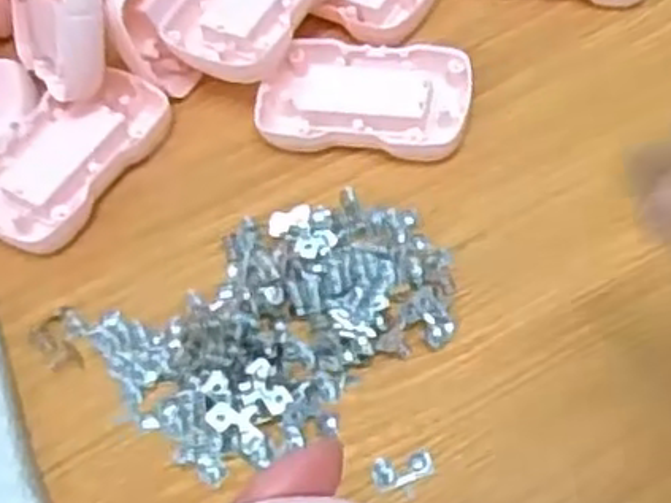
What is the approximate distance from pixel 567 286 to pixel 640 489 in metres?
0.081

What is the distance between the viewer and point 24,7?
18.41 inches

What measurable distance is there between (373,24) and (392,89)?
0.156ft

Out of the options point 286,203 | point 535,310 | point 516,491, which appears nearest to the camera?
point 516,491

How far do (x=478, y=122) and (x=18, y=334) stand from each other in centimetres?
20.2

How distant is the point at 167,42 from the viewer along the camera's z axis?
16.87 inches

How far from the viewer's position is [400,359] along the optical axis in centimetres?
35.2

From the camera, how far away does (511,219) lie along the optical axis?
37.9 cm

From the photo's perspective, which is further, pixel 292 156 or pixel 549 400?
pixel 292 156

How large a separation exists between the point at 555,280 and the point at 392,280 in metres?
0.062

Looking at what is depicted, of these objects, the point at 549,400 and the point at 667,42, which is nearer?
the point at 549,400

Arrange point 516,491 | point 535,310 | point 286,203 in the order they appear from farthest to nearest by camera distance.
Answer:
point 286,203 → point 535,310 → point 516,491

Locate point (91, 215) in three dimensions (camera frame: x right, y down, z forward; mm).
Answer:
(-99, -15, 415)

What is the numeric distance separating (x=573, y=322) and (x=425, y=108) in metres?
0.114

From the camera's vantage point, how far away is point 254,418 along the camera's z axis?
0.344 m

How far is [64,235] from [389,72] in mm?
151

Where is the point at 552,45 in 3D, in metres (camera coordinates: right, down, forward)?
(0.100, -0.094, 0.433)

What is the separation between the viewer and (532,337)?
350 mm

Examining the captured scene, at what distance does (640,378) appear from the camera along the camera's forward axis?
332mm

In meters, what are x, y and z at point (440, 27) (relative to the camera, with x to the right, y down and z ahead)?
(0.050, -0.104, 0.447)

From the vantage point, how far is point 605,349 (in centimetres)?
34.1

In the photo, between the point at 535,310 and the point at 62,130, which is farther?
the point at 62,130

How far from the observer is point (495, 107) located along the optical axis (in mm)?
414
